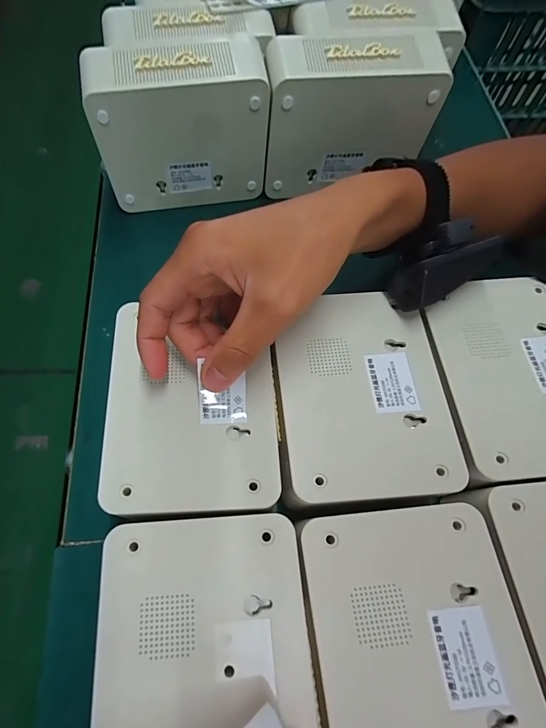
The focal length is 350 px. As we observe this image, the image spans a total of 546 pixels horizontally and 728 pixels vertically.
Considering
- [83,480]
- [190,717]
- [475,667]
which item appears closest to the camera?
[190,717]

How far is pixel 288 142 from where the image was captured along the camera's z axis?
0.324 m

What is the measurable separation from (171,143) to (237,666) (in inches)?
14.42

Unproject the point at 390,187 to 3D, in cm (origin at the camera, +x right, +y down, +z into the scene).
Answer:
(6.5, -9.9, 22.0)

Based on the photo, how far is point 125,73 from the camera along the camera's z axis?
0.269 meters

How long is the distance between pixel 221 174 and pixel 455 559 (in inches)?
13.69

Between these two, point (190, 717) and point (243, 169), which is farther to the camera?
point (243, 169)

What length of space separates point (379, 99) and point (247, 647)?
0.387m

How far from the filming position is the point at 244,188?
35.5 centimetres

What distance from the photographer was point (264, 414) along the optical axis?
0.213m

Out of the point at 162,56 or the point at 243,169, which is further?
the point at 243,169

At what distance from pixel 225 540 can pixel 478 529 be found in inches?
5.50

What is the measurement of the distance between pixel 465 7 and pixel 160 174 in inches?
18.03

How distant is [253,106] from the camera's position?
29.3 cm

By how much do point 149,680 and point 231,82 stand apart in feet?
1.227

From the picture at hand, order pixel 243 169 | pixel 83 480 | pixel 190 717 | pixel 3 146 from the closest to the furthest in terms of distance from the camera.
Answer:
pixel 190 717
pixel 83 480
pixel 243 169
pixel 3 146

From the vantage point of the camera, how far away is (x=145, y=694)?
14.2 centimetres

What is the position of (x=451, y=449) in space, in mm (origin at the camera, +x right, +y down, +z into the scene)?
(105, 54, 216)

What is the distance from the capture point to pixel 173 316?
20.3cm

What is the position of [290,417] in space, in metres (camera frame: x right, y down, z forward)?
(0.009, 0.035, 0.216)

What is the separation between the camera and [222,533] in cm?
18.1

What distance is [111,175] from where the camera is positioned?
0.312 metres

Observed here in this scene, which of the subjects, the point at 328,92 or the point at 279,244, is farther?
the point at 328,92
